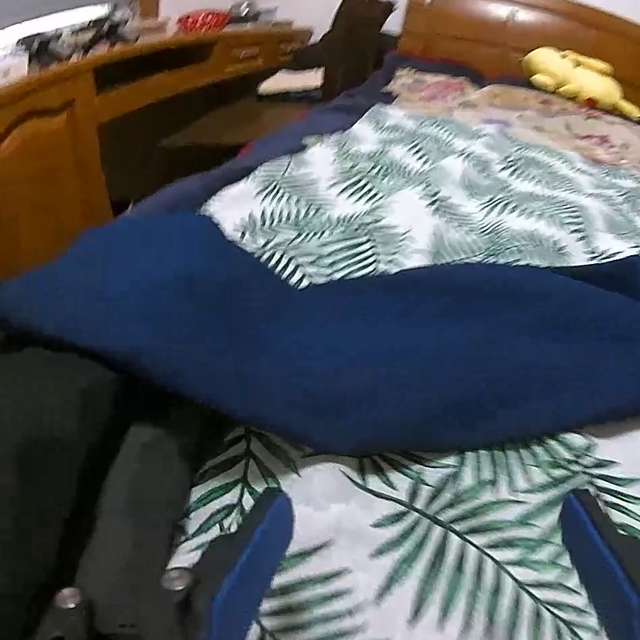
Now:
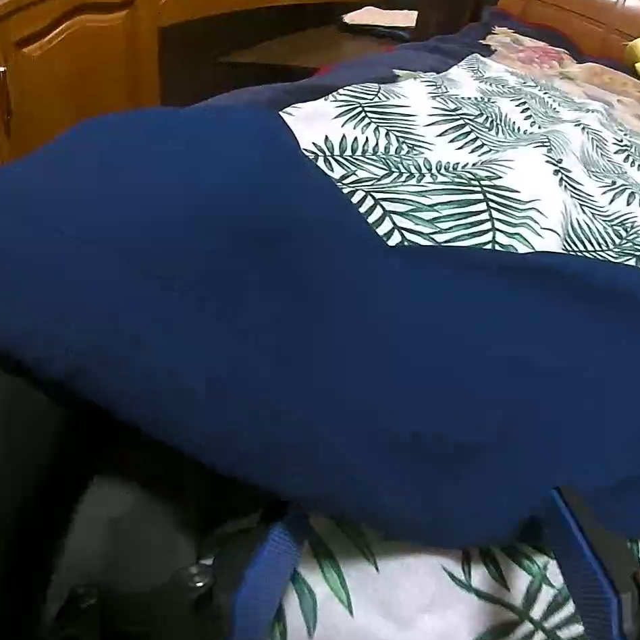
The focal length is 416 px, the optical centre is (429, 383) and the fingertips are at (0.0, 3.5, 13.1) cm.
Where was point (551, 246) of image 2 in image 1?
[418, 263]
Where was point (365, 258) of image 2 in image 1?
[278, 303]
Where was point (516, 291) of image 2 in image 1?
[382, 302]
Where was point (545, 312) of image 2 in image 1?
[402, 309]
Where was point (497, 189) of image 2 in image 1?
[380, 228]
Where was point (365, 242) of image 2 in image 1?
[277, 291]
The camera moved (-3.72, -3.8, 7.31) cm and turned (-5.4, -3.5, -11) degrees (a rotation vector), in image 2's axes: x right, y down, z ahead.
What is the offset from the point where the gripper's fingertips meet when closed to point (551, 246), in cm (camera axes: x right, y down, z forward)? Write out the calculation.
Match in image 1: (418, 263)
Lens distortion: too large to triangulate
Depth ~ 22.5 cm
Right of the camera ~ 7.1 cm
Down from the camera ~ -8.0 cm
Offset = (right, down, depth) - fingertips = (7.1, -8.0, 22.5) - (0.0, 3.5, 13.1) = (7.1, -11.5, 9.4) cm
Between the fingers? no
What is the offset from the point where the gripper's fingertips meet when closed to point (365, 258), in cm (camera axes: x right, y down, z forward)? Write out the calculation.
Match in image 1: (278, 303)
Lens distortion: too large to triangulate
Depth ~ 14.0 cm
Right of the camera ~ -2.2 cm
Down from the camera ~ -4.4 cm
Offset = (right, down, depth) - fingertips = (-2.2, -4.4, 14.0) - (0.0, 3.5, 13.1) = (-2.2, -7.9, 0.9) cm
Between the fingers? no
